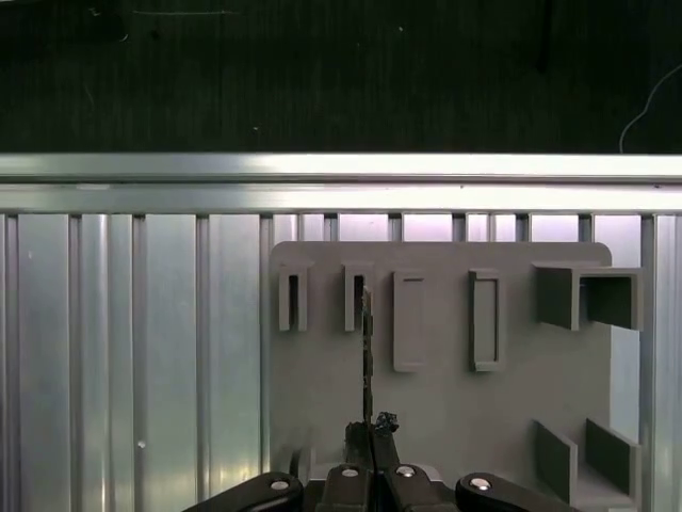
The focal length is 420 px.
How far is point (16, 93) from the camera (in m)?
1.045
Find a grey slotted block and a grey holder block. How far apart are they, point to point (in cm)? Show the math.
Grey slotted block: at (467, 416), depth ≈ 25.4 cm
Grey holder block: at (612, 292), depth ≈ 23.3 cm
Offset in the image plane ≈ 10.7 cm
Depth offset = 25.4 - 23.3 = 2.1 cm
Distance = √(offset in the image plane² + depth offset²) = √(10.7² + 2.1²) = 10.9 cm
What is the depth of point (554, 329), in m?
0.254
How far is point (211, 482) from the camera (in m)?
0.262
